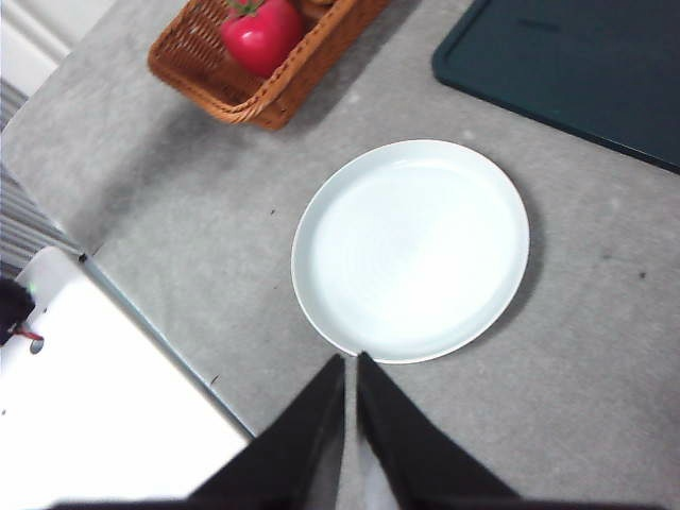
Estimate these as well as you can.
**Horizontally, is the dark flat tray at (x=579, y=64) on the left of the gripper?
[A] No
[B] Yes**
A

**The dark flat tray at (x=579, y=64) stays where it is. Does the red tomato at (x=262, y=32) need to be moved left or right to reach it?
[A] left
[B] right**
B

**Up or down: which image direction moves the gripper away from the dark flat tray at (x=579, y=64)?
[A] up
[B] down**
B

